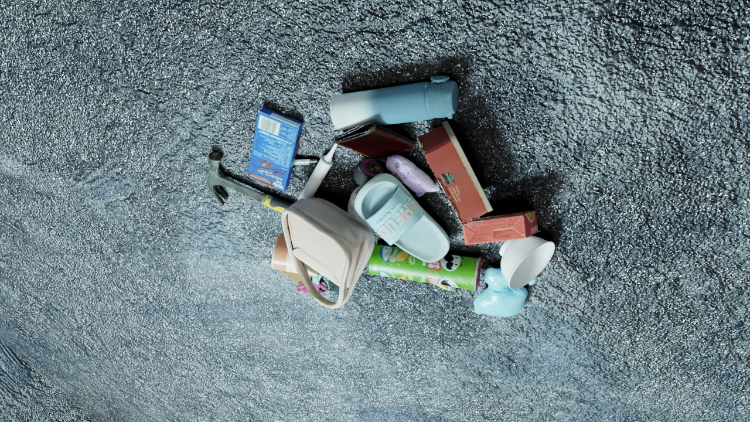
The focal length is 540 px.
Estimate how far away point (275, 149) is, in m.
1.060
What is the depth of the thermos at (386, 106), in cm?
91.1
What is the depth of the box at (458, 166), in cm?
94.6
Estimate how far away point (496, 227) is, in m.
0.977
